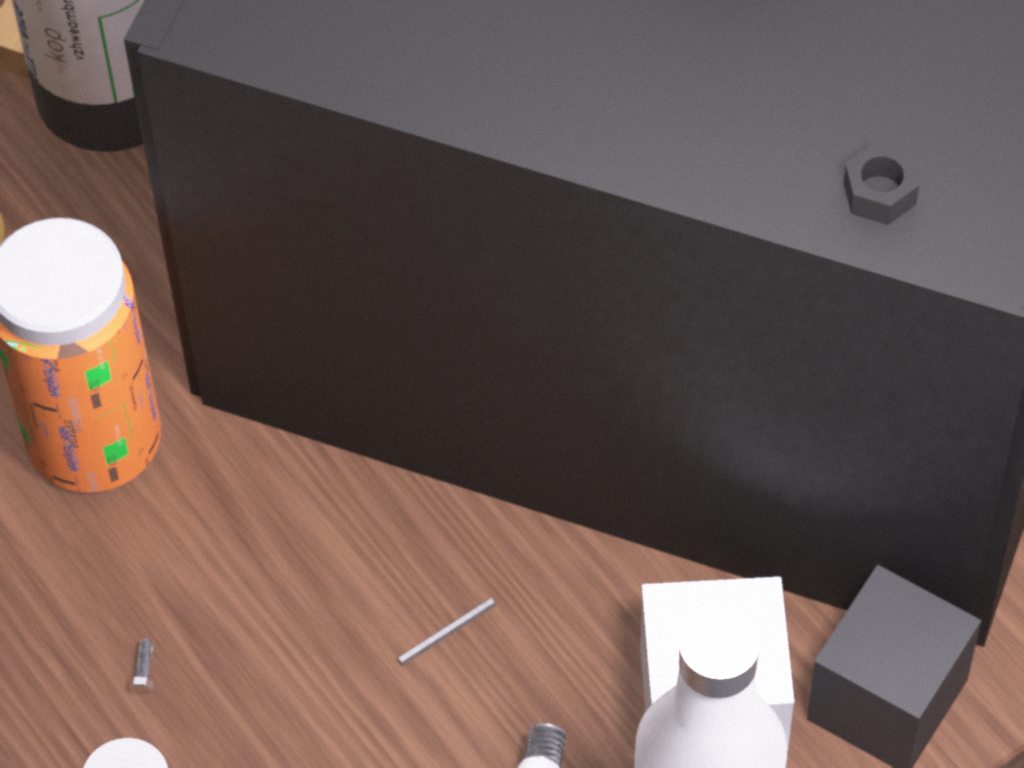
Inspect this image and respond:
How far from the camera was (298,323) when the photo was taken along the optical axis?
1.50m

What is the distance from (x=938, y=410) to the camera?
1367 millimetres

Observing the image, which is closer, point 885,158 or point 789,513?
point 885,158

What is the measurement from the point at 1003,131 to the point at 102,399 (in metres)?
0.42

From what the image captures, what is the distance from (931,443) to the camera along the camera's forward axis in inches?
54.74

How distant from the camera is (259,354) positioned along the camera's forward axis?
1536 millimetres

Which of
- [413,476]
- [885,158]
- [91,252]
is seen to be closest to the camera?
[885,158]

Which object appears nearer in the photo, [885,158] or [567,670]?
[885,158]

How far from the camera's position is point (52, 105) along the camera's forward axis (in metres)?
1.65

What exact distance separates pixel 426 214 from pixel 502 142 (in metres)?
0.06

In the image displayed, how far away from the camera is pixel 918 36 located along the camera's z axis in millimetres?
1358

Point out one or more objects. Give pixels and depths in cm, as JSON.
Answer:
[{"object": "nut", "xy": [886, 167], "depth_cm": 131.8}, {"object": "jar", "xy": [76, 356], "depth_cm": 146.8}]

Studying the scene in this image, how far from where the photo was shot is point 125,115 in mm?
1650

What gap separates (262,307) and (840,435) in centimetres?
26.6

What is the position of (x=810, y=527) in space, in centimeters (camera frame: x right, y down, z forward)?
(13.0, 6.2, 148.5)

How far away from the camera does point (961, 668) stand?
1484mm

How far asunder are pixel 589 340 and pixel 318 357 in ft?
0.50

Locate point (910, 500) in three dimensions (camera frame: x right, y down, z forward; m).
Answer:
(0.167, 0.049, 1.435)
